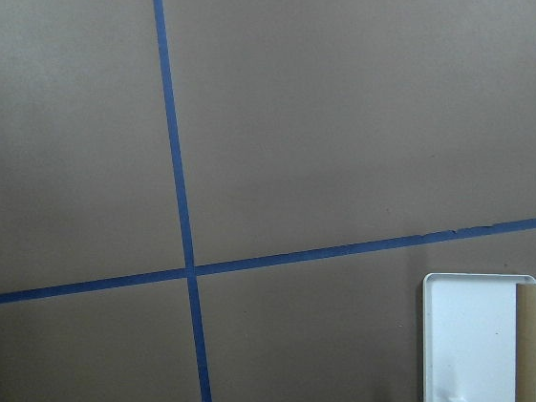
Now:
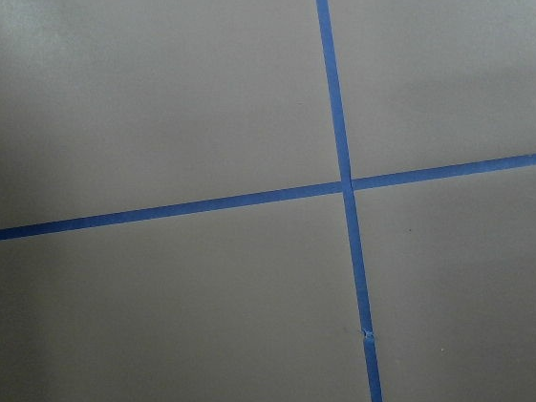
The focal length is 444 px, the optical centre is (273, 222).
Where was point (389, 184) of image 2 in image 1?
[227, 271]
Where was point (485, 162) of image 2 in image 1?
[309, 252]
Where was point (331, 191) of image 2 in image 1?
[176, 276]
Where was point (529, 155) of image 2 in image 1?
[346, 245]
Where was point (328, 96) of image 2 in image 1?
[175, 195]
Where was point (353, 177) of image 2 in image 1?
[196, 264]
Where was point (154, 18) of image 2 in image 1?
[30, 127]
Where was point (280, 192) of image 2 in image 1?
[133, 277]
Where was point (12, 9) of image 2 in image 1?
out of view
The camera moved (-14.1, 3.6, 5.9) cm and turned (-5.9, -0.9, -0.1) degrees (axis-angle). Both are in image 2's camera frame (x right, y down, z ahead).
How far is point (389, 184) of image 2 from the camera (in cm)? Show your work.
Match in image 1: (227, 271)
Lens distortion: small
Corrected for the turn = (227, 271) rotated by (5.9, 0.9, 0.1) degrees = (234, 225)
Shift in x = 234 - 389 = -155 px
Pixels from centre = 234 - 273 = -39 px
Depth = (focal length * move right - pixels from centre * move ahead) / shift = (444 * (-14.1) - (-39) * 5.9) / (-155) = (-6260.4 - (-230.1)) / (-155) = -6030.3 / (-155) = 38.9 cm
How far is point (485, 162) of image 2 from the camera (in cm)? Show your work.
Match in image 1: (309, 252)
Lens distortion: small
Corrected for the turn = (309, 252) rotated by (5.9, 0.9, 0.1) degrees = (316, 206)
Shift in x = 316 - 485 = -169 px
Pixels from centre = 316 - 273 = 43 px
Depth = (focal length * move right - pixels from centre * move ahead) / shift = (444 * (-14.1) - 43 * 5.9) / (-169) = (-6260.4 - 253.7) / (-169) = -6514.1 / (-169) = 38.5 cm
